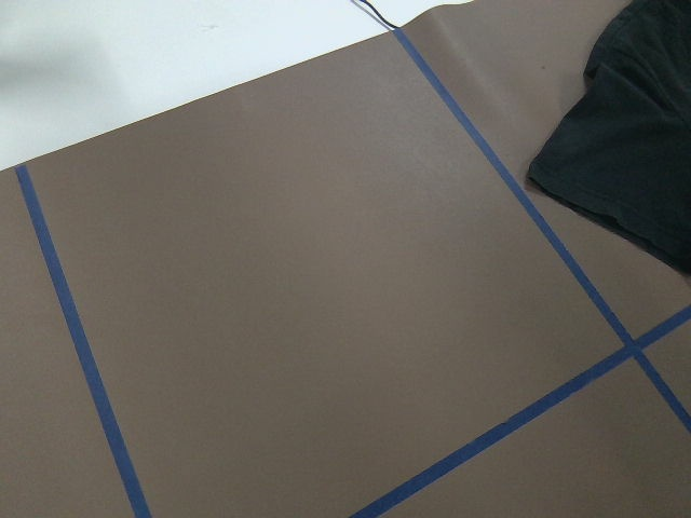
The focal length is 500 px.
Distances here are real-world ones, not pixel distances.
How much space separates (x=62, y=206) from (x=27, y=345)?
0.125 m

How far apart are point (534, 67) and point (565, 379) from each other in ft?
1.100

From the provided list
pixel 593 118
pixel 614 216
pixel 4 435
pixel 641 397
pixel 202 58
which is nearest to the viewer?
pixel 4 435

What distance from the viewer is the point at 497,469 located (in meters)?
0.384

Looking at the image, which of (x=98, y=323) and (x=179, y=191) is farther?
(x=179, y=191)

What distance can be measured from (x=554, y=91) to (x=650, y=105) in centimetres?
9.8

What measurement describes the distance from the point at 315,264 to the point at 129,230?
0.166 m

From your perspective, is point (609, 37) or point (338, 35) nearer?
point (609, 37)

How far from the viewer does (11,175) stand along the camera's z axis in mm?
454

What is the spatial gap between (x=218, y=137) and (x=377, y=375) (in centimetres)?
26.9

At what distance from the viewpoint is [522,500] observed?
37.7 cm

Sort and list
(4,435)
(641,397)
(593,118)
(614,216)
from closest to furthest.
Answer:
(4,435) → (641,397) → (614,216) → (593,118)

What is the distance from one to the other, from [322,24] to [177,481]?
0.591 metres

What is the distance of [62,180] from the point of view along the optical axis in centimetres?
45.4

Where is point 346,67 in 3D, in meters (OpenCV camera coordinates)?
(0.000, -0.204, 0.526)

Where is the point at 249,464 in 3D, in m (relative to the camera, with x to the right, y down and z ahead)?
(-0.072, 0.151, 0.375)

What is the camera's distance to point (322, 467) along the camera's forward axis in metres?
0.377

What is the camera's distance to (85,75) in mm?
627

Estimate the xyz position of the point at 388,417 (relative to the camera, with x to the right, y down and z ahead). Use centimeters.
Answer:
(3.3, 12.2, 39.4)

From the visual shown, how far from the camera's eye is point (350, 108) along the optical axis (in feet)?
1.662

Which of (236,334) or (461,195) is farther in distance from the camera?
(461,195)

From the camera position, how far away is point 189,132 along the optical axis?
0.483 m

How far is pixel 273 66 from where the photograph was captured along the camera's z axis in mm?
653
